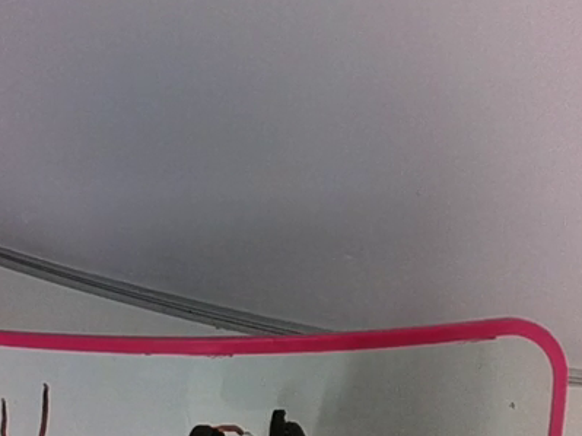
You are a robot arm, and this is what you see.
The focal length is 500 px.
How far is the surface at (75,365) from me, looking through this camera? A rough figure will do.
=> 17 cm
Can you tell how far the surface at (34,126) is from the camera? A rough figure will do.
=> 54 cm
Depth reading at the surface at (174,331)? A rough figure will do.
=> 55 cm
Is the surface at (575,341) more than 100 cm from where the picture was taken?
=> no
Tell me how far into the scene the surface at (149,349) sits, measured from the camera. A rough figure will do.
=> 17 cm
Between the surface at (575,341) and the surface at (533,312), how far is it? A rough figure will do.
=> 7 cm
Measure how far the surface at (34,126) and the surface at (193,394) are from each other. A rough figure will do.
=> 50 cm
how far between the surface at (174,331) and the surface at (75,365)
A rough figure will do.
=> 39 cm
